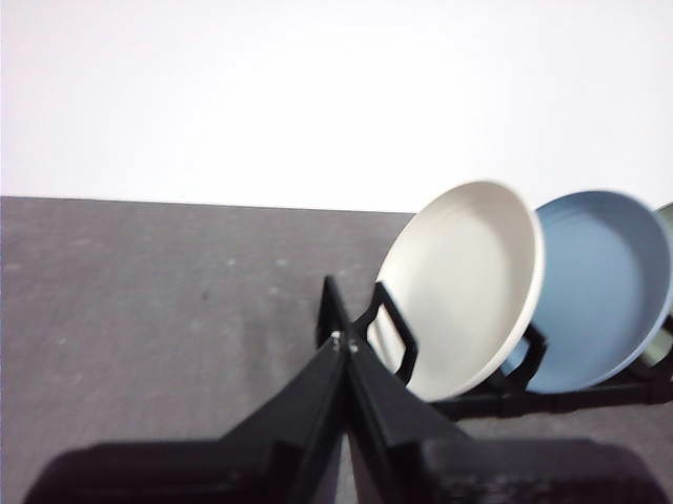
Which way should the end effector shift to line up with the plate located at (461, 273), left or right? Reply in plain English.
Relative to the end effector, the plate located at (461, 273) falls on the right.

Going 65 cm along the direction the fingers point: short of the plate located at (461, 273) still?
Nope

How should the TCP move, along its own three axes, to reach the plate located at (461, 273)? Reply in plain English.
The fingertips will meet the plate located at (461, 273) after a gripper-frame move of 10.6 cm to the right, 10.1 cm down and 30.0 cm forward.

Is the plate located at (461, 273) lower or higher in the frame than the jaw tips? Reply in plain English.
The plate located at (461, 273) is higher in the frame.

